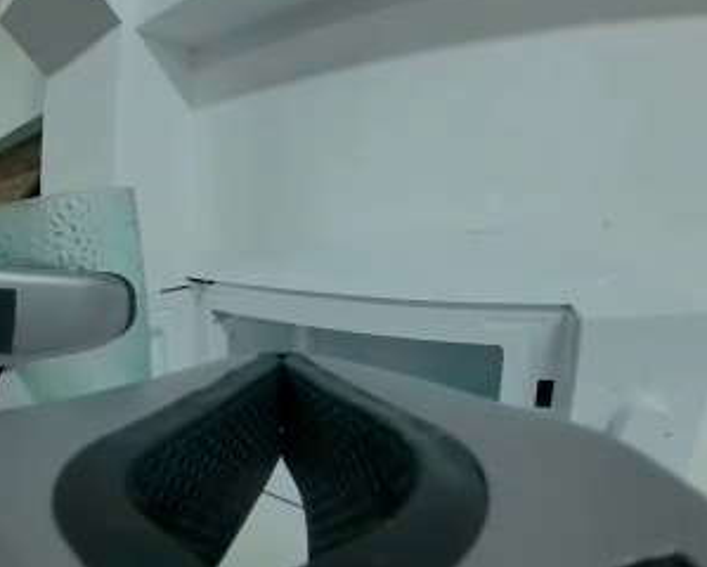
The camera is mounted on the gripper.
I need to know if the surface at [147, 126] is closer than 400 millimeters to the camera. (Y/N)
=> N
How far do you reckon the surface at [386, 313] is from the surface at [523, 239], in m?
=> 0.306 meters
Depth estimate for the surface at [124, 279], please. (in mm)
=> 108 millimeters
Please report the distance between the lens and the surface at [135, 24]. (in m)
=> 0.478 meters
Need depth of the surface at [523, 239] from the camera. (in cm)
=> 48.9 centimeters
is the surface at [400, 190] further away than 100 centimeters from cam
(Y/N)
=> N
